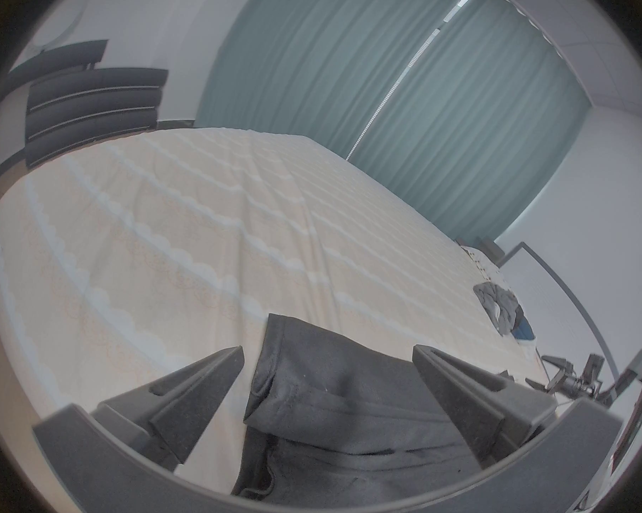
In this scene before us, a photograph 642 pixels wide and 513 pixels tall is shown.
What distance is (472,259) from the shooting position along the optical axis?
1.21 metres

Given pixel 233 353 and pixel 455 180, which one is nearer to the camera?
pixel 233 353

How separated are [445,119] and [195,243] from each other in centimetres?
176.9

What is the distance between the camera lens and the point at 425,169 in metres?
1.31

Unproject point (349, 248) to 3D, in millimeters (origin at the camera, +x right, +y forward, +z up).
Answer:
(48, 312, 14)

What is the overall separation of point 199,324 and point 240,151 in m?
0.41

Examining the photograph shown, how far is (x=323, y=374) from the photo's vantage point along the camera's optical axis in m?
0.13

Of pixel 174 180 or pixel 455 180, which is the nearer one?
pixel 174 180

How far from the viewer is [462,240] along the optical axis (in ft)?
4.90

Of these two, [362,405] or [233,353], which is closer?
[233,353]

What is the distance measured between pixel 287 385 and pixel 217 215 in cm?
20.2

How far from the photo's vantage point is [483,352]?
31.3 cm

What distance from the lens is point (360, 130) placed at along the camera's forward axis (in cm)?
128.3

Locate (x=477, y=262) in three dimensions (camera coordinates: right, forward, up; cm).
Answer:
(119.4, 113.3, -4.1)

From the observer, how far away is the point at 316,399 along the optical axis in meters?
0.12

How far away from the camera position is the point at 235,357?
85mm

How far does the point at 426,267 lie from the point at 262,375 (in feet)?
1.59

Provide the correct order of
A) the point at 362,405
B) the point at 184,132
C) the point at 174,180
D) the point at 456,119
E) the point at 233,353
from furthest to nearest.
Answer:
the point at 456,119
the point at 184,132
the point at 174,180
the point at 362,405
the point at 233,353

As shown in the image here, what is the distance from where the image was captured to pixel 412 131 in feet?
3.88

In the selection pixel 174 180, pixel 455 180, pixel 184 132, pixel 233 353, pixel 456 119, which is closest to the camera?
pixel 233 353

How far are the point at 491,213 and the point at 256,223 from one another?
2070 mm

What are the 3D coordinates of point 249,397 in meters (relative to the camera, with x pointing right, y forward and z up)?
(-0.051, 0.104, -0.098)

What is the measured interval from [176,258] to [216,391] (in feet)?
0.43
